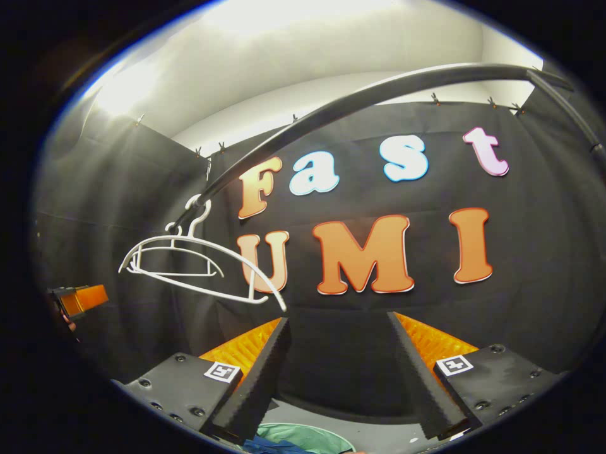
Q1. Depth ordering question: the point at (477, 315) in front of the point at (247, 114) relative to the camera?
[a] No [b] Yes
A1. b

Q2. Is the point at (292, 168) less than 30 cm out from the lens?
[a] Yes [b] No
A2. b

Q3. whats closer to the camera the point at (344, 296) or the point at (424, 252)
[a] the point at (424, 252) [b] the point at (344, 296)
A3. a

Q4. The point at (435, 239) — depth?
[a] 12.8 cm [b] 50.9 cm [c] 25.5 cm [d] 101.3 cm
A4. b

Q5. Quick check: how far is the point at (247, 114) from the point at (435, 239)?
[a] 185.3 cm [b] 96.3 cm
A5. a

Q6. Camera distance of the point at (373, 246)?
[a] 39.0 cm [b] 26.0 cm [c] 58.5 cm
A6. c

